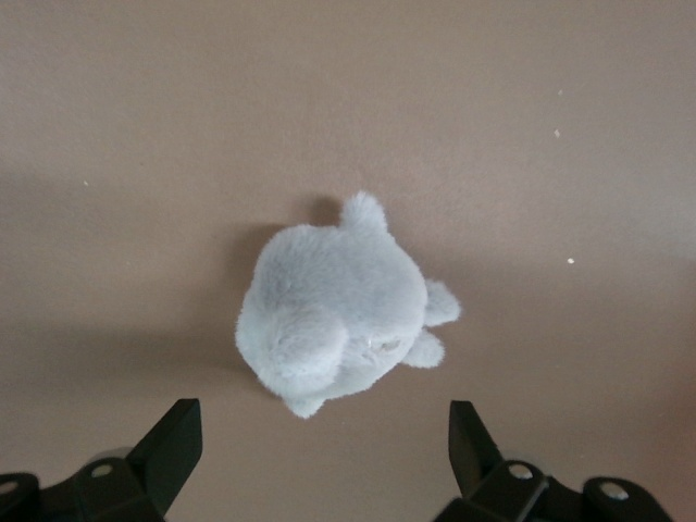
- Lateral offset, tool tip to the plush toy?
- Right: 0.6 centimeters
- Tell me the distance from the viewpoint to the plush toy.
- Roughly 17.3 centimeters
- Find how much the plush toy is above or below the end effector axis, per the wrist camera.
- Up: 4.4 centimeters
